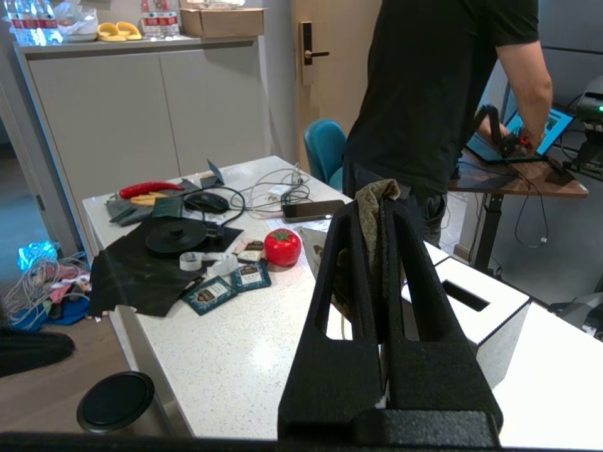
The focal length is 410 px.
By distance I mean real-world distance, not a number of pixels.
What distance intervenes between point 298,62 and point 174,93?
792mm

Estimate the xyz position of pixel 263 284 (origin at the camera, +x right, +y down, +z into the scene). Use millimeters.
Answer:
(-76, 117, 816)

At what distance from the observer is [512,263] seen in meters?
1.974

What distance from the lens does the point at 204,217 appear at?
109.5 centimetres

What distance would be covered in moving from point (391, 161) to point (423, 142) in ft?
0.350

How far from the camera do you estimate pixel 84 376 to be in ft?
5.946

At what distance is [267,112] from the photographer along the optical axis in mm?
2552

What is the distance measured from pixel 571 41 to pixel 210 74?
5.851ft

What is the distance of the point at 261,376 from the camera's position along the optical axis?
0.621 metres

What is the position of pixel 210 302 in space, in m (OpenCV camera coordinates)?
(-0.171, 0.144, 0.770)

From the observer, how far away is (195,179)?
4.389 feet

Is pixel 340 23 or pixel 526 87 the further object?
pixel 340 23

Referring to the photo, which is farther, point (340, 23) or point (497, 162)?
point (340, 23)

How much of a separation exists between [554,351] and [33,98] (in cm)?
221.2

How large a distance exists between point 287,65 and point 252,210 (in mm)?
1767

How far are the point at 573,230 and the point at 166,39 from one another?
2.144m

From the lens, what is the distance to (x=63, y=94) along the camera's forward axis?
6.373 ft

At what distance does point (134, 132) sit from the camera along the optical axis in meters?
2.169

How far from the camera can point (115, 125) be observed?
2.106 meters

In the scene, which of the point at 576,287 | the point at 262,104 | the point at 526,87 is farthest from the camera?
the point at 262,104

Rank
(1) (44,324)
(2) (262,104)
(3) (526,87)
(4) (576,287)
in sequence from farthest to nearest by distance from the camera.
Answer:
(2) (262,104)
(1) (44,324)
(4) (576,287)
(3) (526,87)

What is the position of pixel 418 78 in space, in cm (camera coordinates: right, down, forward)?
(31.8, -40.1, 107.2)

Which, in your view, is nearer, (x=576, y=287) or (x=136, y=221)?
(x=136, y=221)
